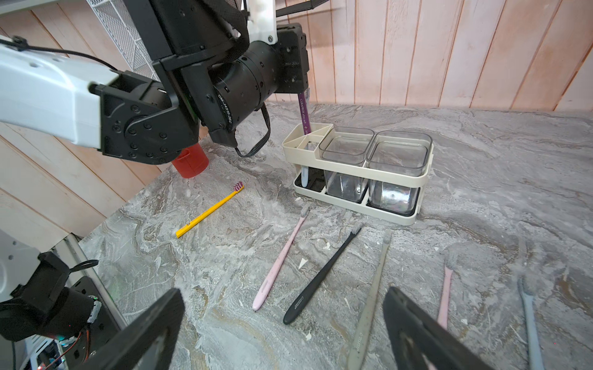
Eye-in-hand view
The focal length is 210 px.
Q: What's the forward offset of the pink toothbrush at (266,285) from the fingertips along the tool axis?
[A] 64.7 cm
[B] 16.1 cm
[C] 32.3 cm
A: B
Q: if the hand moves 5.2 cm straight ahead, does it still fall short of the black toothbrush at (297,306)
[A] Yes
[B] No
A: A
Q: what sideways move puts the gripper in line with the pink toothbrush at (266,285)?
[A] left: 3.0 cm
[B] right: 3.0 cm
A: A
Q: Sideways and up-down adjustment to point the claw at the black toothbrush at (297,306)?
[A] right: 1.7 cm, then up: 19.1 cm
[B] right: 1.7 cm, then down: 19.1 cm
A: B
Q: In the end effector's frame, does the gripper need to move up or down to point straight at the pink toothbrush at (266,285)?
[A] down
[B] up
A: A
